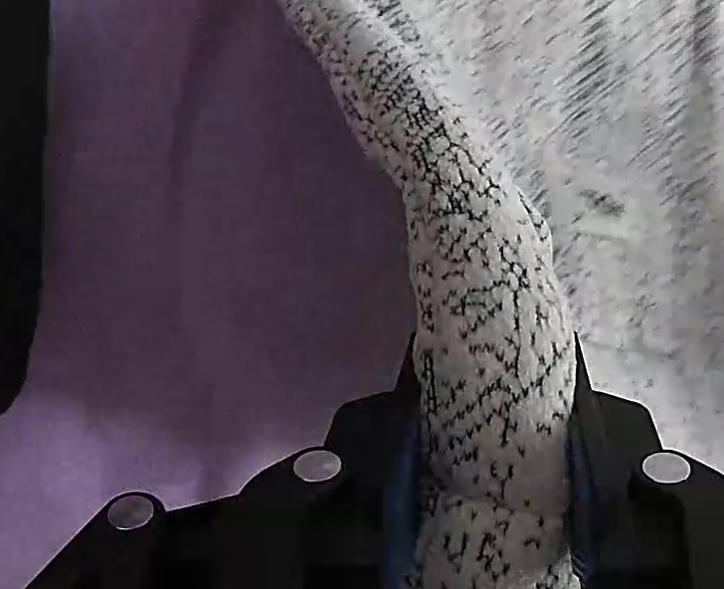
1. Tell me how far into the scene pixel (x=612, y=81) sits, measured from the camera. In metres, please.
It's roughly 0.235m from the lens.
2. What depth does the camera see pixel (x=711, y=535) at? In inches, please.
Approximately 2.4in.
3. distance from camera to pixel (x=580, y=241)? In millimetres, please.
Maybe 241mm.
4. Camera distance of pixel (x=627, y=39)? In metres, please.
Depth: 0.235m.
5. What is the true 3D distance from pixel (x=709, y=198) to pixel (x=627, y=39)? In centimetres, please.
Looks like 8.6cm.
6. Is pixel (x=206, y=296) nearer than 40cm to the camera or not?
Yes.
